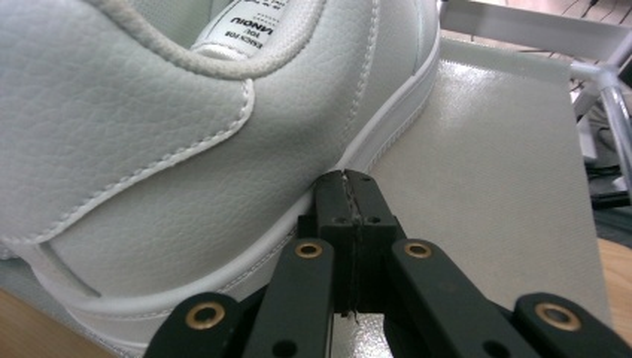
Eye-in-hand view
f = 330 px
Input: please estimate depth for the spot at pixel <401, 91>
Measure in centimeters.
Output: Approx. 16.1 cm.
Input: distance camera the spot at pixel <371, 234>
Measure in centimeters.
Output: Approx. 7.8 cm.
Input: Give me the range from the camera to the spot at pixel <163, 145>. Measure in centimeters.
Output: Approx. 8.7 cm.
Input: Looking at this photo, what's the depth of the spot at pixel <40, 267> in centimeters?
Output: Approx. 8.1 cm.
